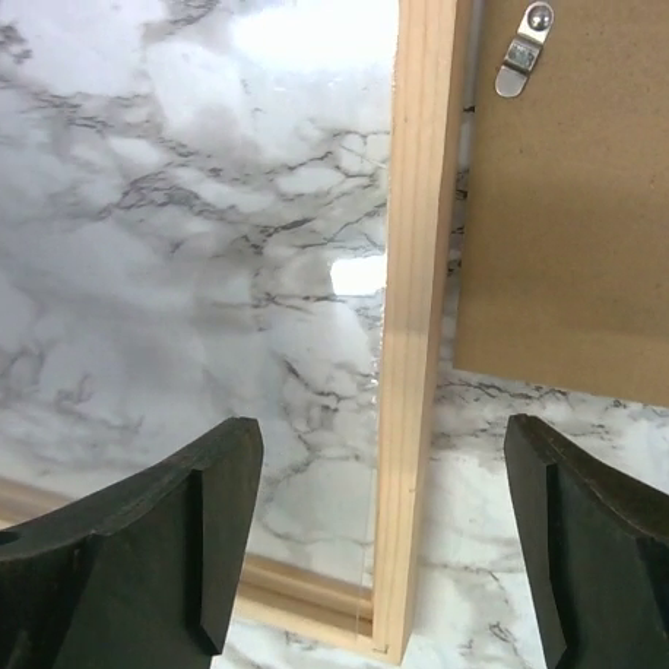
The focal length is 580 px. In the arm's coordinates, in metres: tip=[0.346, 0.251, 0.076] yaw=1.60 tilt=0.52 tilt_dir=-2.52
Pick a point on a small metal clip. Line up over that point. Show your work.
Small metal clip: pixel (525, 50)
Spot straight below the gripper: (425, 364)
Error right in the picture ≈ 0.024 m
Error up in the picture ≈ 0.089 m
Picture right, in the arm's axes = (cos(yaw), sin(yaw)) = (cos(1.60), sin(1.60)) = (-0.029, 1.000)
Picture up, in the arm's axes = (-sin(yaw), cos(yaw)) = (-1.000, -0.029)
Move = error right × picture right + error up × picture up = 0.024 × (-0.029, 1.000) + 0.089 × (-1.000, -0.029) = (-0.090, 0.021) m
Target = tip + move = (0.346, 0.251) + (-0.090, 0.021) = (0.256, 0.272) m
Length of the move = √((-0.090)² + 0.021²) = 0.092 m
Lined up before the move (within 0.02 m)? 0.092 ≥ 0.02, so no
